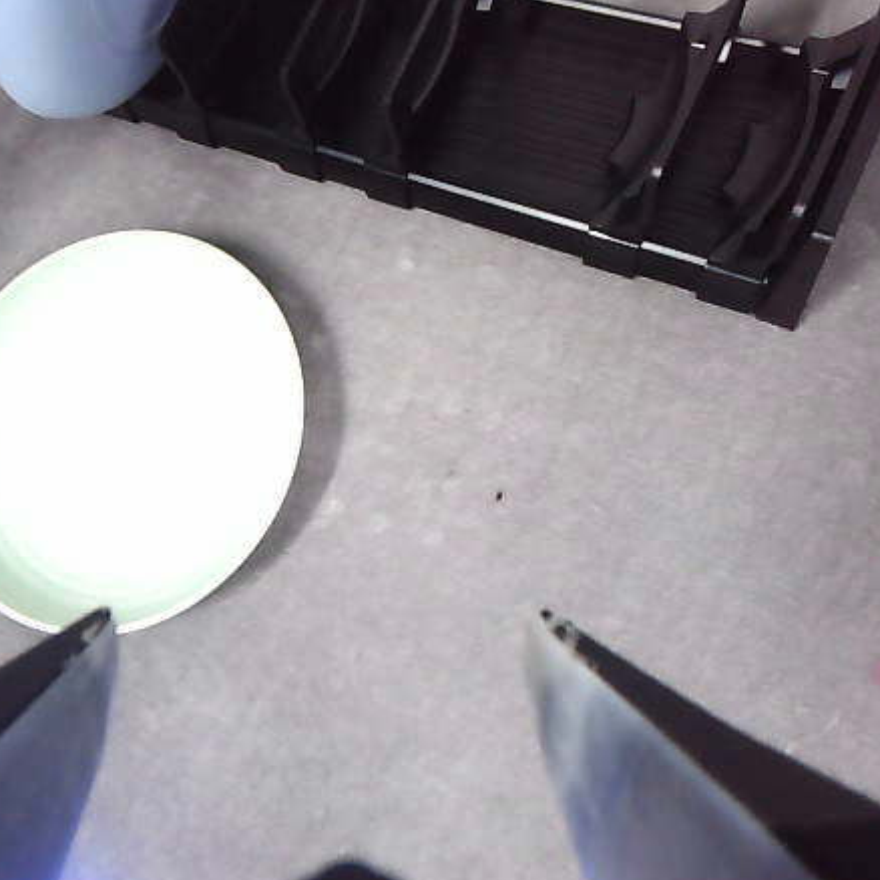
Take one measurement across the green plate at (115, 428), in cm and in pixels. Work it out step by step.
True size ≈ 19.0 cm
Opposite edges: (115, 234), (115, 617)
Size in pixels = 617 - 234 = 383 px
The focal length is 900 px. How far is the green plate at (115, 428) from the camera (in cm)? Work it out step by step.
Distance from the camera = focal length × true size / size in pixels = 900 × 19.0 / 383 = 44.6 cm
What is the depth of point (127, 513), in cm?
44.6
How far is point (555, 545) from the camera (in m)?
0.385
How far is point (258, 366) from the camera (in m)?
0.445
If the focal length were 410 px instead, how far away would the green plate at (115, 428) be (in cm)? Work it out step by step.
Distance from the camera = focal length × true size / size in pixels = 410 × 19.0 / 383 = 20.3 cm
